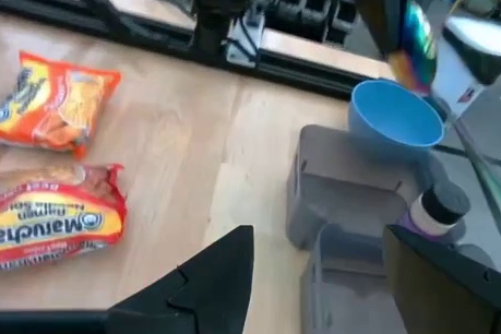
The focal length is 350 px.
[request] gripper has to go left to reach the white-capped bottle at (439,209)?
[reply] No
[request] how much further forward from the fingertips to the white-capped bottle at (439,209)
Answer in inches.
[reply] About 9.1 in
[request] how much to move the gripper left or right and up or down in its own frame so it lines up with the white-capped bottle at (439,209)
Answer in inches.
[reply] 5.9 in right and 4.0 in down
